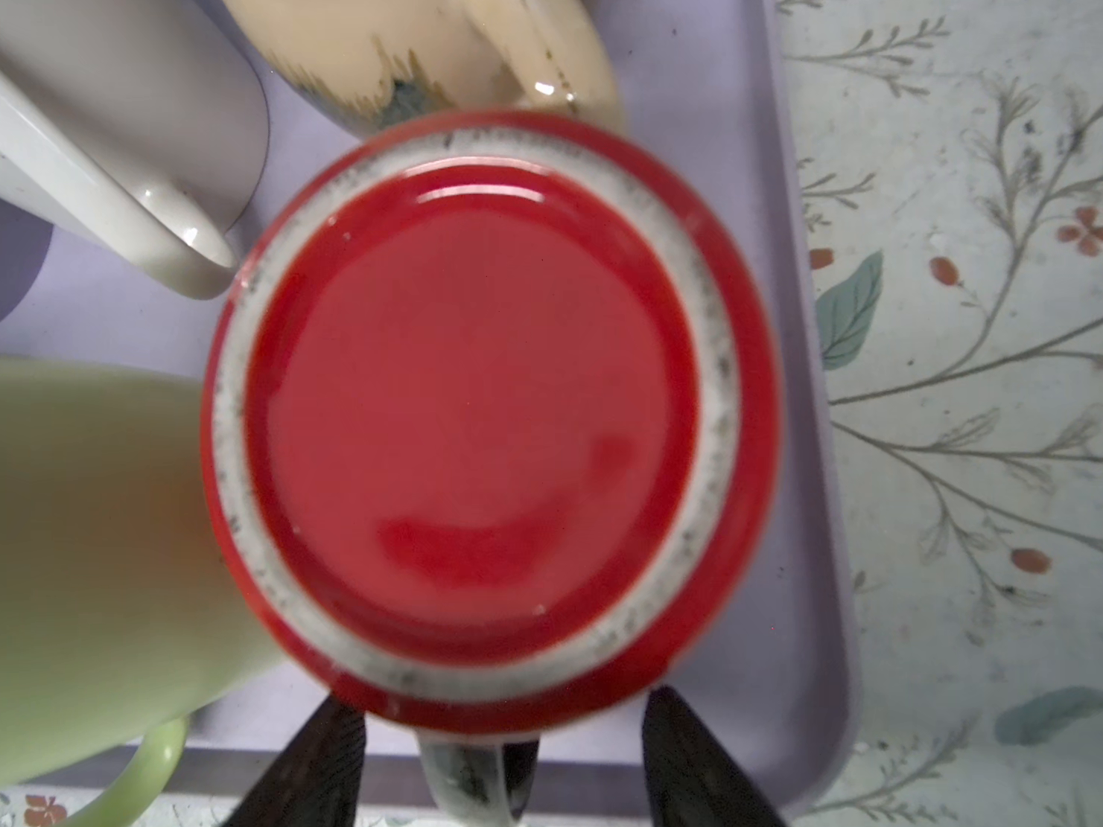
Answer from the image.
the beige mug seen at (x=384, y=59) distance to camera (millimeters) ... 109
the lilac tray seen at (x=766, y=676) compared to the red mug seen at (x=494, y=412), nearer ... red mug
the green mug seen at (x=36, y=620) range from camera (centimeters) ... 7.8
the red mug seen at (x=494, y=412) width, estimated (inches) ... 3.0
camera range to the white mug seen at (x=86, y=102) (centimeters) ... 12.6
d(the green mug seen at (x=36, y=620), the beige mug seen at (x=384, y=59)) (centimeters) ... 11.7
